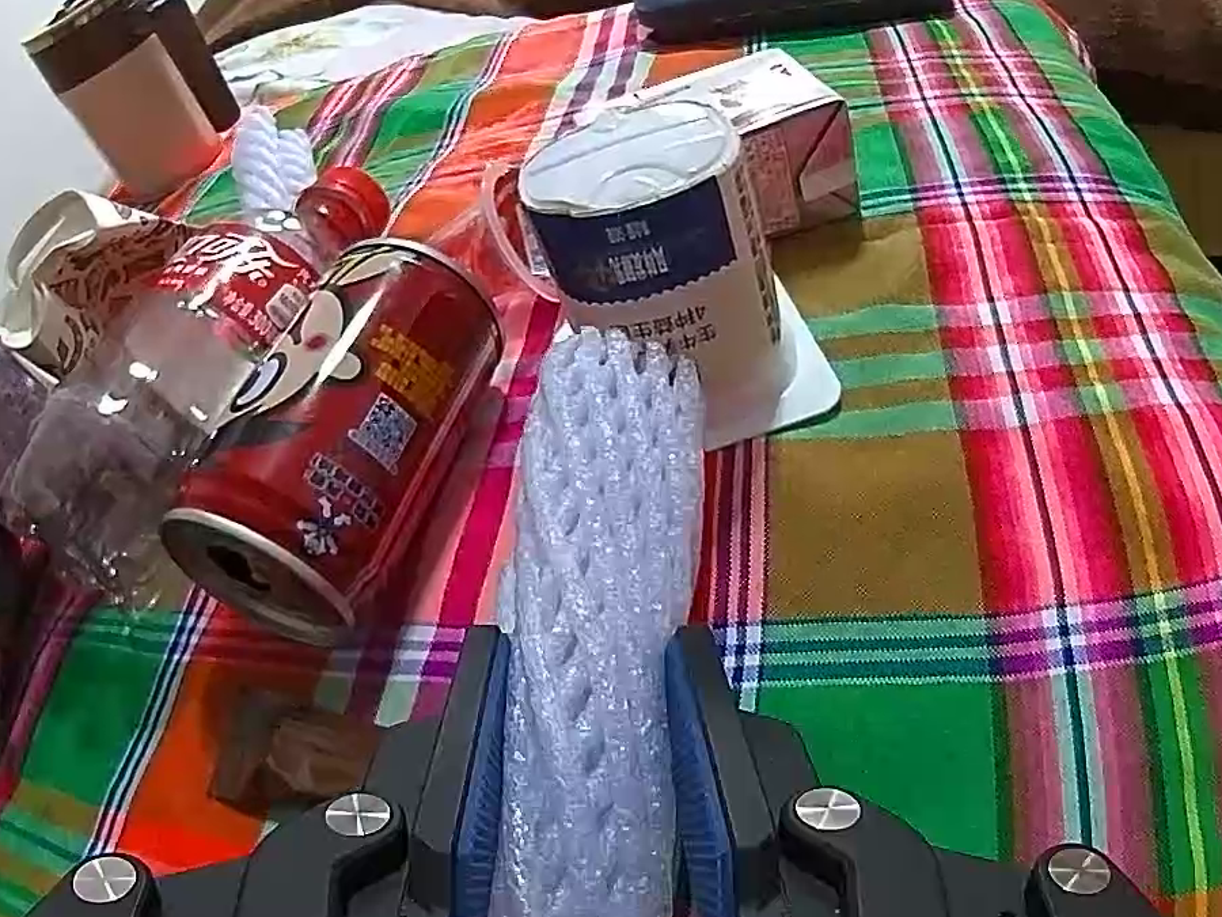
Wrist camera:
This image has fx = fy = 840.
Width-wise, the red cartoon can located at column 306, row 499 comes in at 47 mm.
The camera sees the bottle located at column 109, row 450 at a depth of 176 mm.
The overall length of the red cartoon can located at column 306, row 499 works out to 94 mm.
